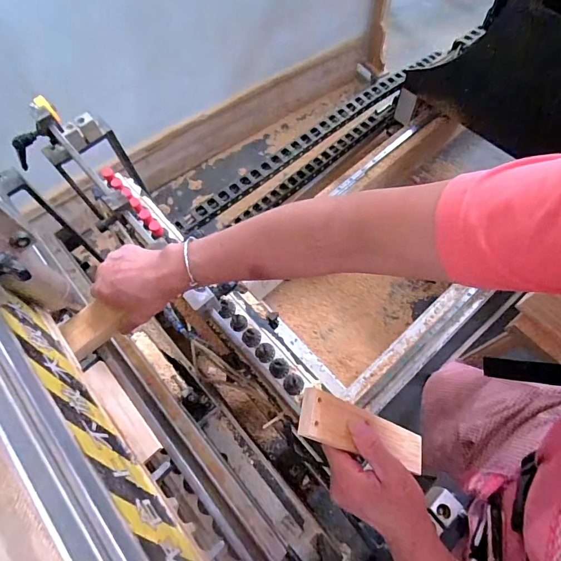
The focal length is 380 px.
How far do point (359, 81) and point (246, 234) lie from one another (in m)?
1.832

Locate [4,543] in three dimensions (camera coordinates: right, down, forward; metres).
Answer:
(-0.131, 0.125, 0.181)

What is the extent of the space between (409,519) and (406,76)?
5.251 feet

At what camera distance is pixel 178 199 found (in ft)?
5.448

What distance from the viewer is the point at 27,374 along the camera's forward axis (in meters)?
0.291

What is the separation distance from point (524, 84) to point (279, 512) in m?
1.377

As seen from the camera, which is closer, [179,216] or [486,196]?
[486,196]

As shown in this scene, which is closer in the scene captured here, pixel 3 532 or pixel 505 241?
pixel 3 532

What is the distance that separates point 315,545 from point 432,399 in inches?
14.40

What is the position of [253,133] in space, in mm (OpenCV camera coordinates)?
(-123, -671, 1744)

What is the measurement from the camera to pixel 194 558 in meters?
0.303

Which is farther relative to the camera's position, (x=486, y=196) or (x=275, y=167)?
(x=275, y=167)

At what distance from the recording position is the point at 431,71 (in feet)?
4.675

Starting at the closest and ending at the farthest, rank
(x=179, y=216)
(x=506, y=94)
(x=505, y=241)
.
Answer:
(x=505, y=241)
(x=506, y=94)
(x=179, y=216)

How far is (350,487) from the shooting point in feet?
1.145

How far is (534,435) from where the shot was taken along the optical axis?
456 mm

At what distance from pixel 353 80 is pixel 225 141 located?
73.1 cm

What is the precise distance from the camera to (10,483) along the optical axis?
196 mm

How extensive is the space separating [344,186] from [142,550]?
125.0cm

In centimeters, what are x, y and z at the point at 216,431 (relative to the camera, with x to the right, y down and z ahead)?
(-14.2, 33.4, 84.5)

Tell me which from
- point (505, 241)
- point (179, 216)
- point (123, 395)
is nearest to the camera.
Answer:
point (505, 241)

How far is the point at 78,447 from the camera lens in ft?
0.899

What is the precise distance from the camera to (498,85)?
1219mm
